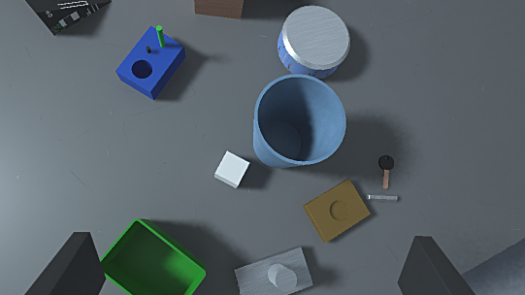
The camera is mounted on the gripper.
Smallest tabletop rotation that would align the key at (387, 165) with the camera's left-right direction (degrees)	82°
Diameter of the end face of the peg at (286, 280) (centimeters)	2.1 cm
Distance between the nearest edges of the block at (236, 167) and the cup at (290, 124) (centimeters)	1.4 cm
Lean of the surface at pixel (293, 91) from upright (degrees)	8°
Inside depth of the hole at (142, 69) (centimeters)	2.1 cm
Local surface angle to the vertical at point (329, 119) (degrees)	8°
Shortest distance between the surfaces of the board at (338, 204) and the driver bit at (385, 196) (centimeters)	1.0 cm
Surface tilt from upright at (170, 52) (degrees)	89°
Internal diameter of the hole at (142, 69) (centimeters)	2.2 cm
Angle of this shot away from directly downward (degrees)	17°
